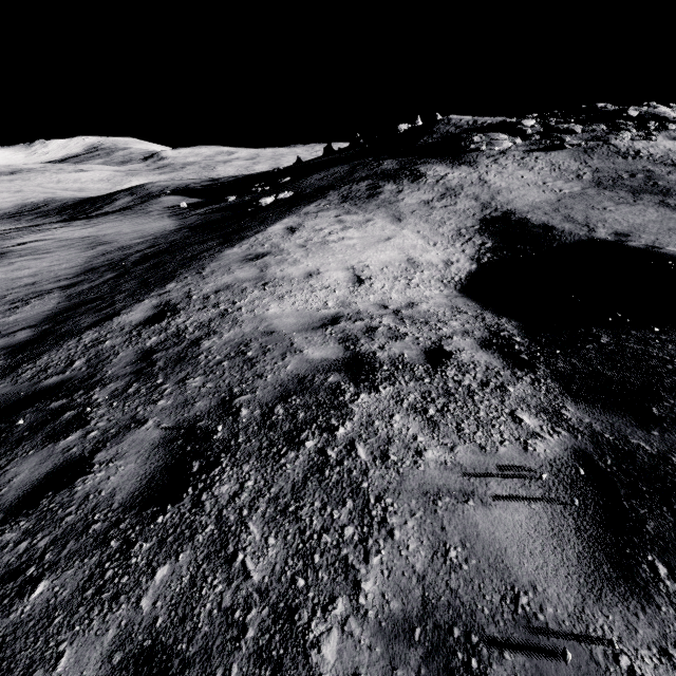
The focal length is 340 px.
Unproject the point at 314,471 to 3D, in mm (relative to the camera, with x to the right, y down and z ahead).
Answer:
(-182, 1025, 2594)

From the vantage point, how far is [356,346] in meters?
4.63

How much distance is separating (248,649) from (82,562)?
1284 millimetres

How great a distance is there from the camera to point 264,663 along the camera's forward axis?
1585 millimetres

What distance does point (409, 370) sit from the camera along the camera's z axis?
402 cm

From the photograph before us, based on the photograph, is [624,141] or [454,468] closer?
[454,468]

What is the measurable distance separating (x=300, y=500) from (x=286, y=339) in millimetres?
2741

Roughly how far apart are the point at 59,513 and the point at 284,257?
7.14m

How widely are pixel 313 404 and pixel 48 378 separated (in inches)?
154

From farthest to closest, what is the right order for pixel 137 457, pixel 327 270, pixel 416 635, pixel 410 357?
pixel 327 270
pixel 410 357
pixel 137 457
pixel 416 635

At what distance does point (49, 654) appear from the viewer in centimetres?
171

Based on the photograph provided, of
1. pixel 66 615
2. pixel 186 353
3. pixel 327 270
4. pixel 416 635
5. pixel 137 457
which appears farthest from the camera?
pixel 327 270

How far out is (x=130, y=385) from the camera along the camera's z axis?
4164mm

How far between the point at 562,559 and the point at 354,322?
13.5 feet

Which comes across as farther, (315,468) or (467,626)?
(315,468)

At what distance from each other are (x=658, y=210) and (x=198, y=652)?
1611cm

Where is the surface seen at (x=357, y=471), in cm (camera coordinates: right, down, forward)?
(15, 101, 255)

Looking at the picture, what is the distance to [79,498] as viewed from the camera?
2.62 m

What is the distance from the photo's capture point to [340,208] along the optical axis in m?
13.7

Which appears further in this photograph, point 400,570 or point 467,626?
point 400,570

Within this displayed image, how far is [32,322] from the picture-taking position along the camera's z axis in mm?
6906

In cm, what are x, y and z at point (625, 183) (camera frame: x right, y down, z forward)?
(1242, -668, 1459)

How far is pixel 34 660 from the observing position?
5.57 ft
